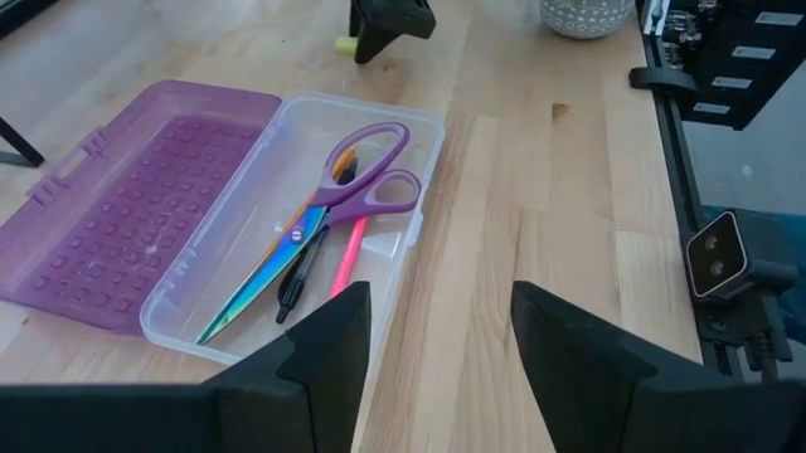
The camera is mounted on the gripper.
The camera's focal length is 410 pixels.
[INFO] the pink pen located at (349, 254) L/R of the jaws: left
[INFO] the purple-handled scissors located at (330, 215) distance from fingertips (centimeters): 19
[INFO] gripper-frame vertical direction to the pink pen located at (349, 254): down
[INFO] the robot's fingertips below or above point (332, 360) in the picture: above
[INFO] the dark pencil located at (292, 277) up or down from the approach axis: down
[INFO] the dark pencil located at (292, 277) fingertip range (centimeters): 18
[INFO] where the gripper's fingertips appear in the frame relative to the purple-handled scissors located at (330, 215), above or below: below
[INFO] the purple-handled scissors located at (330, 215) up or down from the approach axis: down
